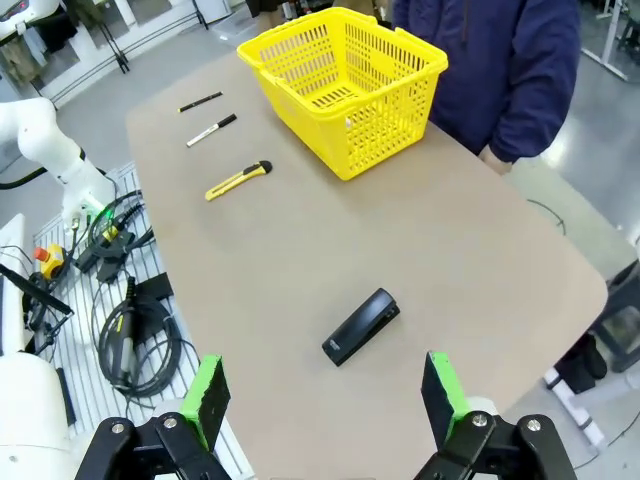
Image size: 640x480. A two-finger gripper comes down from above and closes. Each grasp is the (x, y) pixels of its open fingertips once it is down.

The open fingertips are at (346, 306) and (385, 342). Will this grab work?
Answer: Yes

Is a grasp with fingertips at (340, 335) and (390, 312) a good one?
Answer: No

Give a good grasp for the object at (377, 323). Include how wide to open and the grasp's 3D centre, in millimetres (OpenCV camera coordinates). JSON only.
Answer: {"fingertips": [[336, 313], [383, 347]], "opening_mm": 81, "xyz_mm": [53, 110, 480]}

